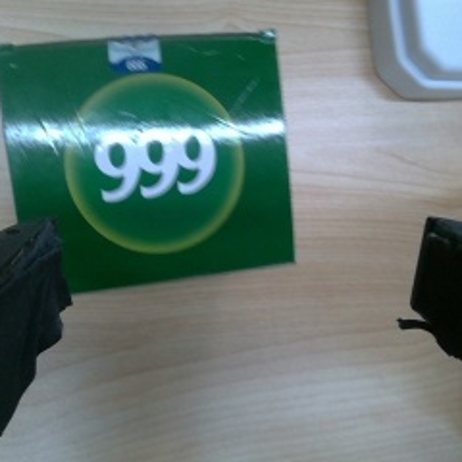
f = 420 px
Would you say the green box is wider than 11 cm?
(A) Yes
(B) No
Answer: B
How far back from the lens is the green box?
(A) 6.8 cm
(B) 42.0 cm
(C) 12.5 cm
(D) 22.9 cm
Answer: C
